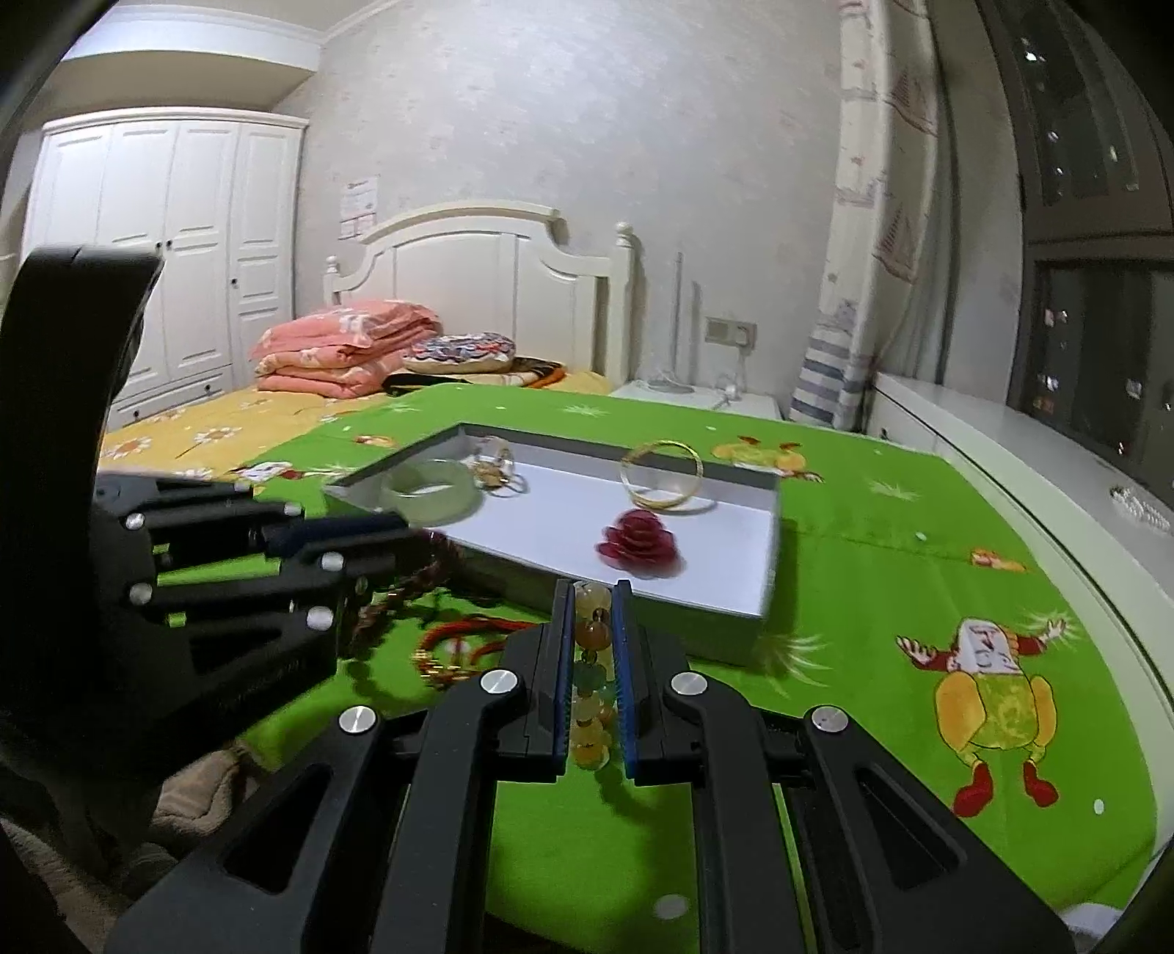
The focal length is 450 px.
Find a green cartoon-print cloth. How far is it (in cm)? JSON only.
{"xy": [882, 534], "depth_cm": 30.4}
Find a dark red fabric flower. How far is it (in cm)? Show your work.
Pixel: (637, 541)
Edges: (604, 539), (674, 539)
Size in the image = 674 - 604 = 70 px
Actual size ≈ 4.1 cm
Distance from the camera = focal length * actual size / size in the image = 450 * 4.1 / 70 = 26.4 cm
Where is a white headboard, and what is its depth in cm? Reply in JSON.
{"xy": [486, 266], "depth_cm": 158.7}
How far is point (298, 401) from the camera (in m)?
1.333
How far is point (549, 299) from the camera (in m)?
1.562
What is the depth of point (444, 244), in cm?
160.3
